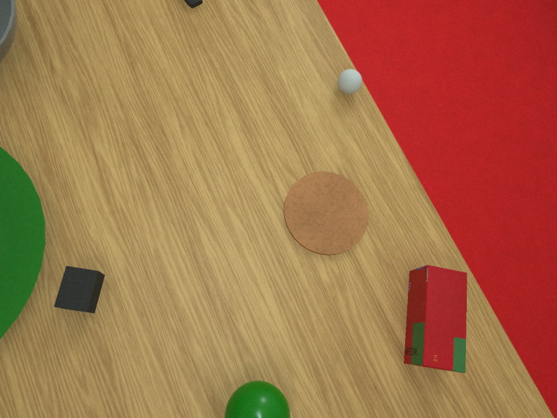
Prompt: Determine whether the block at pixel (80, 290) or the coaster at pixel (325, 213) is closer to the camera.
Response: The block, I think.

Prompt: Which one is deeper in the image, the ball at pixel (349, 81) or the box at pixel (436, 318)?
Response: The ball is deeper.

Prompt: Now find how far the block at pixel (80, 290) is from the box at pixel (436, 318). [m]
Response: Somewhere around 0.331 metres.

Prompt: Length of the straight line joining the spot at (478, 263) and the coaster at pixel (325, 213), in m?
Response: 1.044 metres

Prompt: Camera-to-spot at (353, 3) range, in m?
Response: About 1.547 metres.

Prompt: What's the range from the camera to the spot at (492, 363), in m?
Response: I'd say 0.436 metres.

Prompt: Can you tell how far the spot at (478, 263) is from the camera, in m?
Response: Approximately 1.309 metres.

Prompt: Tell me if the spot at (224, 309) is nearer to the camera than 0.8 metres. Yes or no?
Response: Yes

